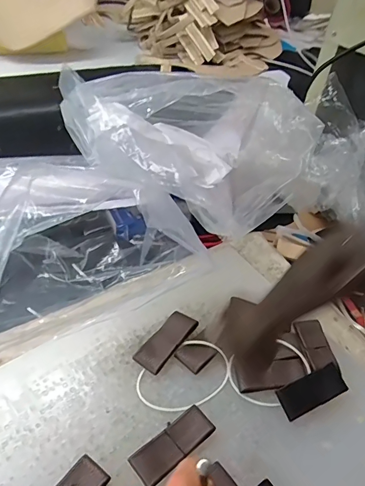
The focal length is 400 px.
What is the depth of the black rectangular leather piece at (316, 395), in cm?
34.7
